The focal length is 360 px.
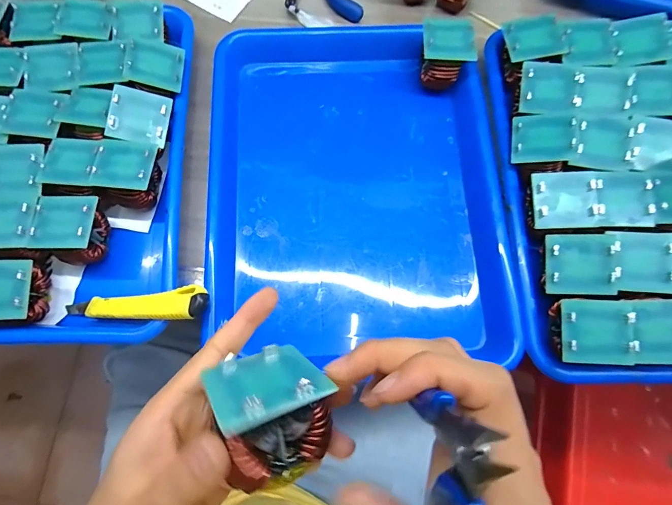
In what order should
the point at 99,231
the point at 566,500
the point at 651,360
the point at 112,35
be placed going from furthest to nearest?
the point at 566,500 > the point at 112,35 > the point at 99,231 > the point at 651,360

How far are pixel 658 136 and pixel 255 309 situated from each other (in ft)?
1.176

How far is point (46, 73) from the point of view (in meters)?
0.315

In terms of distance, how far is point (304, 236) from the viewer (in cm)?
32.5

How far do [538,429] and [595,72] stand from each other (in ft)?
1.673

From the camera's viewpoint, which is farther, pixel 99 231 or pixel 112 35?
pixel 112 35

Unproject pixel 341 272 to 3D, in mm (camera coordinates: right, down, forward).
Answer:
(4, 19, 315)

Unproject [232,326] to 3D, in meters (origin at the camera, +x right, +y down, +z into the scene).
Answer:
(-0.053, 0.038, 0.177)

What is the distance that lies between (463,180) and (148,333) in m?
0.305

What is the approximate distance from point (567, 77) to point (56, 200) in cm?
44.3

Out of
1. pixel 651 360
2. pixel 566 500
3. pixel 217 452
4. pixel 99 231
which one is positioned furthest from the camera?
pixel 566 500

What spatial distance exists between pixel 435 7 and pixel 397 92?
0.127 m

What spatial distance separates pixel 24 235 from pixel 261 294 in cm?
22.5

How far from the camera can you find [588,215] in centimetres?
29.4

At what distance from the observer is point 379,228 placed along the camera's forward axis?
33.0 cm

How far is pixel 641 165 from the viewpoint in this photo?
314mm

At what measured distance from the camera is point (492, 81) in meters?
0.356

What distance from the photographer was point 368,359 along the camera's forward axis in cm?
13.7

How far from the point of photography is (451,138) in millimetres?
360

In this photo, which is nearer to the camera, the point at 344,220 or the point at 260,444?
the point at 260,444

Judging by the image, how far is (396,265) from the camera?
0.318 meters

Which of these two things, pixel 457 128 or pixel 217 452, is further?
pixel 457 128

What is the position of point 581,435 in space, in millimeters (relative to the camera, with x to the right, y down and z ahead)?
(345, 261, 515)
